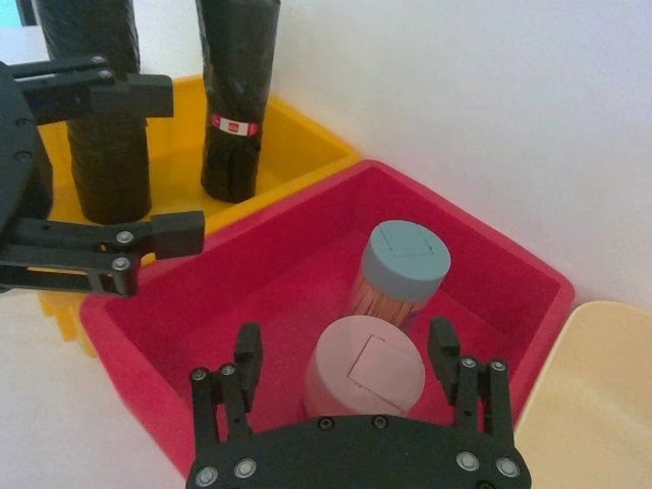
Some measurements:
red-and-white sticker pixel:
(235, 126)
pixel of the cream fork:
no cream fork visible
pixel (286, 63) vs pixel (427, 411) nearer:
pixel (427, 411)
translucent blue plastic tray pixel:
translucent blue plastic tray not found
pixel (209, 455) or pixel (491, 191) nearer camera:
pixel (209, 455)
